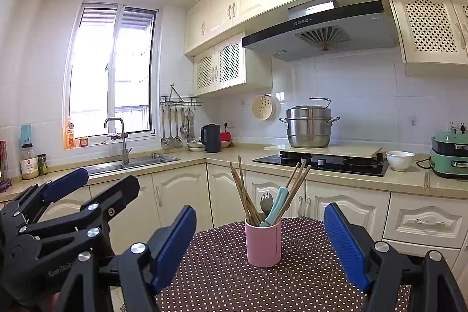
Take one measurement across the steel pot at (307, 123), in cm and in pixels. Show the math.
Actual size ≈ 29.1 cm
Edge pixels: (287, 137), (330, 115)
Size in pixels = √((330 - 287)² + (137 - 115)²) = 48 px
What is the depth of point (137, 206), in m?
1.079
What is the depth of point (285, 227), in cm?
60.0
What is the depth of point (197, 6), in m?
1.617
